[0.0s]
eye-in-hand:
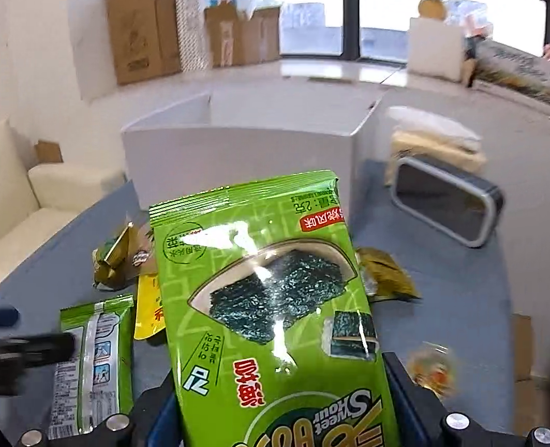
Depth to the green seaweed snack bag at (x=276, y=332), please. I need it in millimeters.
The green seaweed snack bag at (x=276, y=332) sits about 95 millimetres away.
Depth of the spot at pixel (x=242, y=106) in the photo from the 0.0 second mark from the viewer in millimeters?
499 millimetres, roughly.
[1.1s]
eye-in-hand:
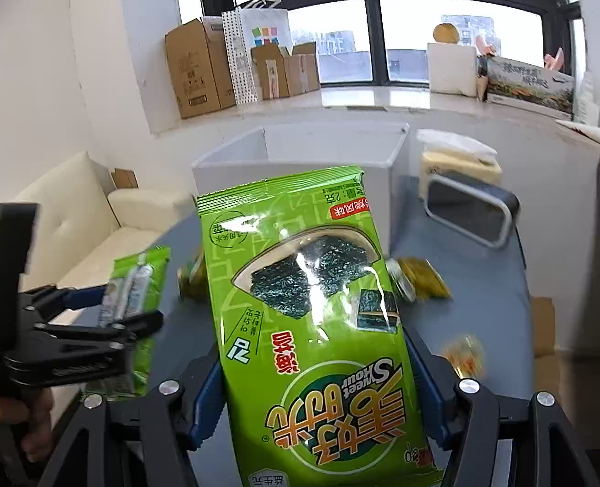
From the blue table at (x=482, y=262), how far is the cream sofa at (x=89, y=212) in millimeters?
They're about 1451 millimetres apart.
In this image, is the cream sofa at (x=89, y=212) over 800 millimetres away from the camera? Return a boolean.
true
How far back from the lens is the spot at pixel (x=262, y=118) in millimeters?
Close to 683 millimetres.
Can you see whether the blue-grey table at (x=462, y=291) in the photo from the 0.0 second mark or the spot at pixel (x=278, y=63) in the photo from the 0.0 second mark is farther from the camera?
I'd go with the spot at pixel (x=278, y=63) in the photo from the 0.0 second mark.
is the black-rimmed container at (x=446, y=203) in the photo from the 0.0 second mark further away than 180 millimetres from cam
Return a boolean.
true
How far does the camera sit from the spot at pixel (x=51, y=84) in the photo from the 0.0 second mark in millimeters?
Looks like 872 millimetres.
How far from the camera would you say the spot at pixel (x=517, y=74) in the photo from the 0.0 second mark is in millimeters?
Looks like 584 millimetres.
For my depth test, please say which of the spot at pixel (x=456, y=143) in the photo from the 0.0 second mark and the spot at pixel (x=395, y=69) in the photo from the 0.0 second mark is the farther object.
The farther one is the spot at pixel (x=395, y=69) in the photo from the 0.0 second mark.
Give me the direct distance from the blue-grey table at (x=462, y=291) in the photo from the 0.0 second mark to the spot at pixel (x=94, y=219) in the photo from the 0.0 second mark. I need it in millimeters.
I'd say 470 millimetres.
